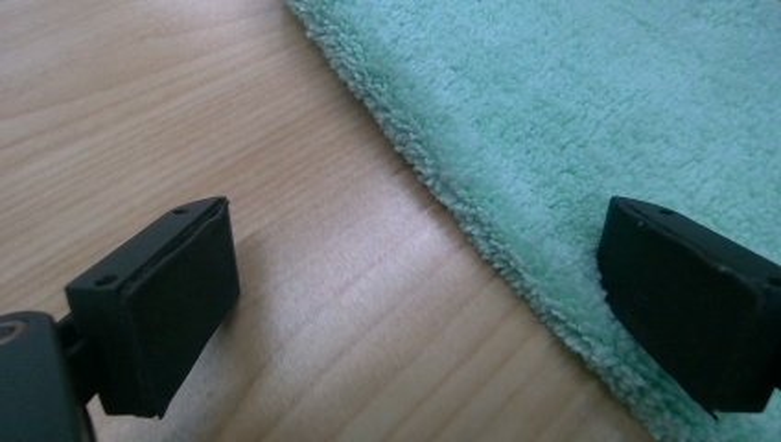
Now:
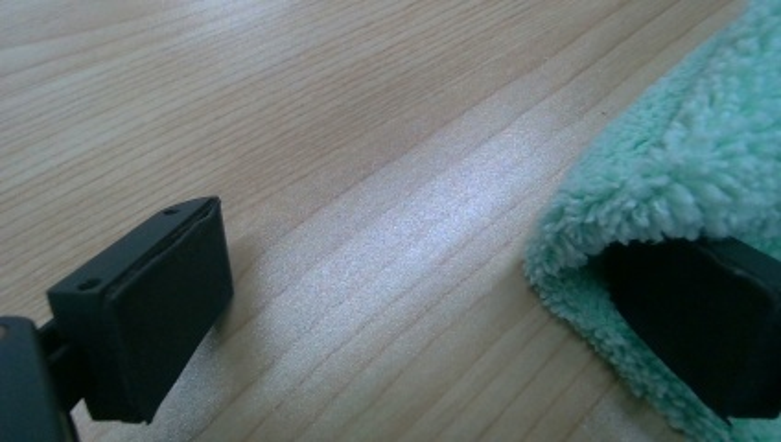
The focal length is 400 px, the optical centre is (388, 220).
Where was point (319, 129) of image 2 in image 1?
[325, 206]
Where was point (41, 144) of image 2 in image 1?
[20, 237]
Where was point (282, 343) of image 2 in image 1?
moved
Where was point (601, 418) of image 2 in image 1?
out of view
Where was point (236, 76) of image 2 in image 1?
[231, 147]
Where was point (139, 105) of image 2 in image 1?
[127, 187]
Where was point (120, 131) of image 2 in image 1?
[108, 218]
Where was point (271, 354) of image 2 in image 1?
moved
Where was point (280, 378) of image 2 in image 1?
moved
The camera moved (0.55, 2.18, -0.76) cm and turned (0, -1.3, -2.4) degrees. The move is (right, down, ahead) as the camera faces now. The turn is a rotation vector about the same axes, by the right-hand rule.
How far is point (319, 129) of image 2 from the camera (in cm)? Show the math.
Same point in image 1: (325, 206)
Lens distortion: small
With the camera's turn undone = (325, 206) rotated by (0, 1.3, 2.4) degrees = (335, 204)
Shift in y = 204 - 129 = 75 px
Pixels from centre = 204 - 220 = -16 px
Depth = (focal length * move down - pixels from centre * move ahead) / shift = (400 * 2.18 - (-16) * (-0.76)) / 75 = (872 - 12.16) / 75 = 859.84 / 75 = 11.5 cm
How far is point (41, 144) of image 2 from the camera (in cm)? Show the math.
Same point in image 1: (20, 237)
Lens distortion: small
With the camera's turn undone = (20, 237) rotated by (0, 1.3, 2.4) degrees = (36, 222)
Shift in y = 222 - 144 = 78 px
Pixels from centre = 222 - 220 = 2 px
Depth = (focal length * move down - pixels from centre * move ahead) / shift = (400 * 2.18 - 2 * (-0.76)) / 78 = (872 - (-1.52)) / 78 = 873.52 / 78 = 11.2 cm
